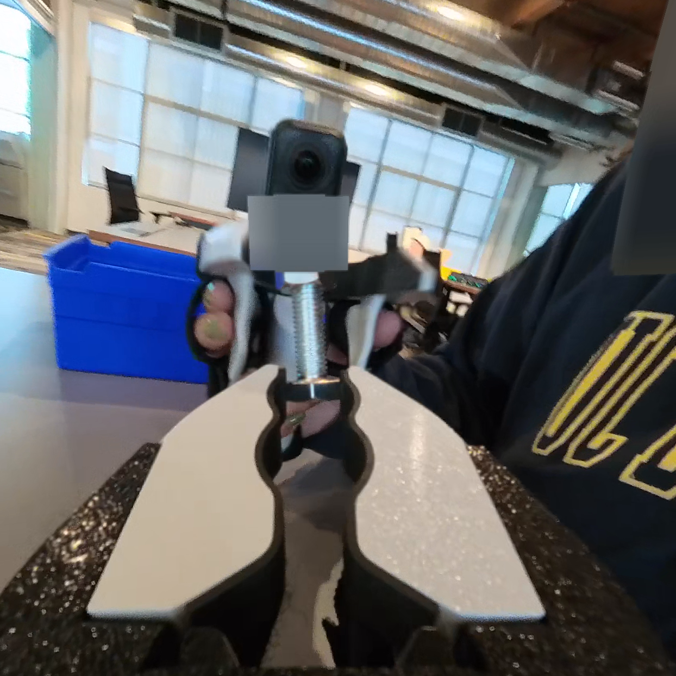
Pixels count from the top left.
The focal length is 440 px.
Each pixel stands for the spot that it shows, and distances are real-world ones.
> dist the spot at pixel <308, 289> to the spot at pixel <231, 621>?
8.9cm.
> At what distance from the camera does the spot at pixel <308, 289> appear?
12.9cm.
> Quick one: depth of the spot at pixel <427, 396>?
34.8cm.
